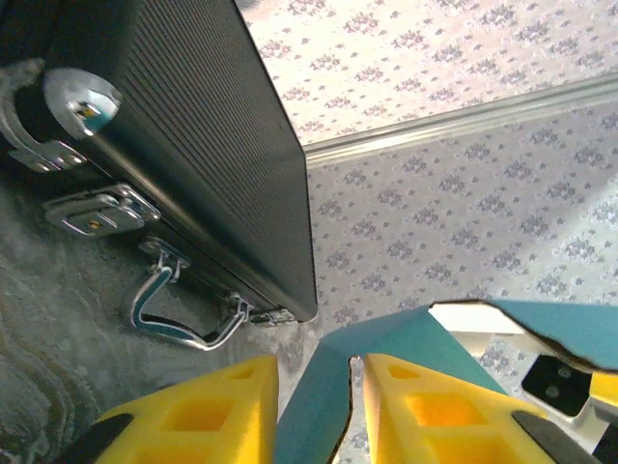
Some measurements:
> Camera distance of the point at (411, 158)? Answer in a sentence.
The distance between the lens and the point at (411, 158) is 81.8 centimetres.
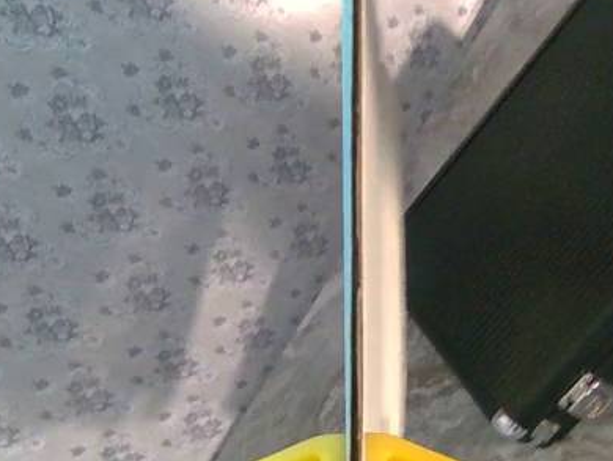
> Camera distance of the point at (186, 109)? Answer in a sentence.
The distance between the lens and the point at (186, 109) is 55.6 centimetres.
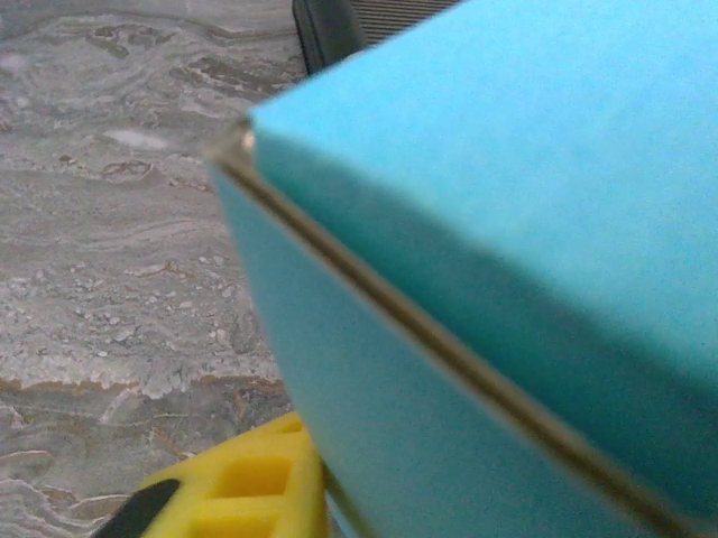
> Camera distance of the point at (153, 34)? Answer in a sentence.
The distance between the lens and the point at (153, 34) is 30.2 centimetres.
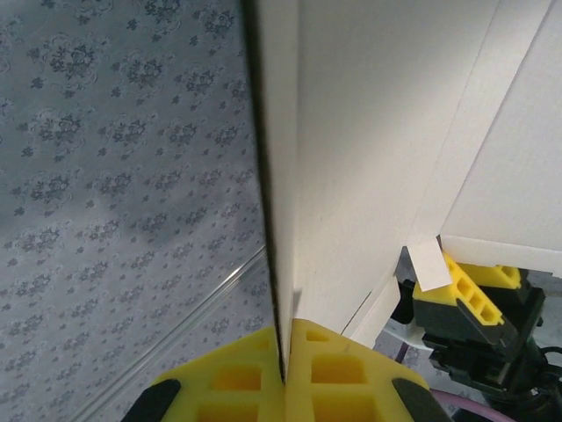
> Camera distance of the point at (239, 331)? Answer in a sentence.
The distance between the lens and the point at (239, 331) is 82.7 centimetres.
